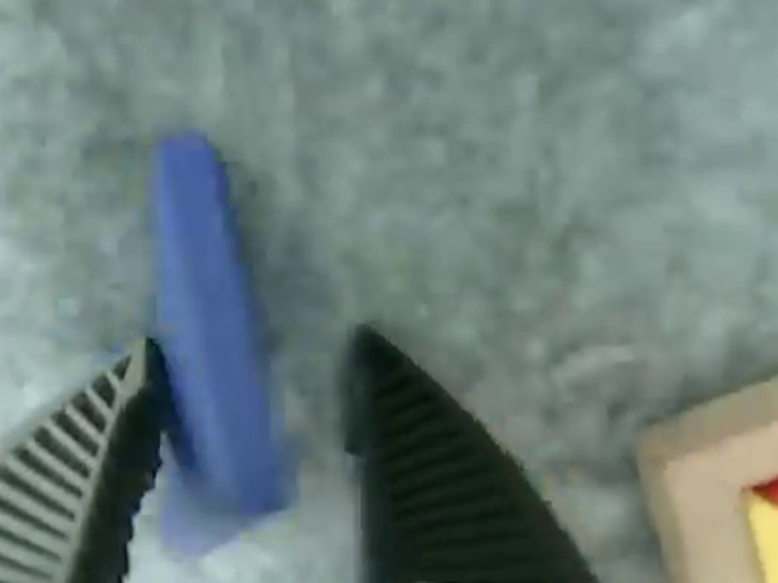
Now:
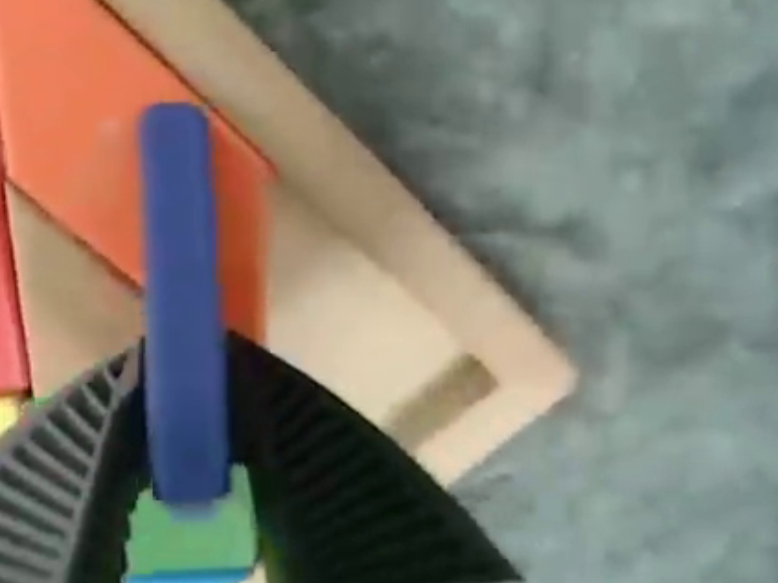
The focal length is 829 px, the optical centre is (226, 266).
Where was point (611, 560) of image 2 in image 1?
out of view
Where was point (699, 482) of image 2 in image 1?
out of view
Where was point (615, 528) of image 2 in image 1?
out of view
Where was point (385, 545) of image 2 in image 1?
on the gripper
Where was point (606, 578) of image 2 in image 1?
out of view
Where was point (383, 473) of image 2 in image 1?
on the gripper
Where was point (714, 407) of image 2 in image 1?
out of view
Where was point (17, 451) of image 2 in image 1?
on the gripper
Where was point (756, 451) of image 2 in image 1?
out of view
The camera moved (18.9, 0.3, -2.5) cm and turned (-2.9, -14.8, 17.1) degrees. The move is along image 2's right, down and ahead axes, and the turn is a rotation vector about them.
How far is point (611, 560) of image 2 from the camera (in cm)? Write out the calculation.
Same point in image 1: out of view, so can't triangulate
Depth by eye ≈ 15.8 cm
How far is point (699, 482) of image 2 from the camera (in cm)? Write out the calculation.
Same point in image 1: out of view, so can't triangulate
Depth by eye ≈ 14.8 cm
